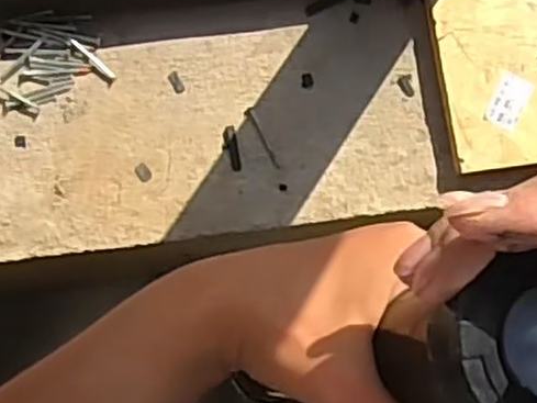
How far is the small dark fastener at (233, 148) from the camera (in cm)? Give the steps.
Edges: (227, 126), (235, 172)
Real size ≈ 4.1 cm
Apparent size = sqrt((235 - 227)^2 + (172 - 126)^2) = 47 px
Focal length ≈ 780 px
Depth = focal length * real size / apparent size = 780 * 4.1 / 47 = 68.0 cm
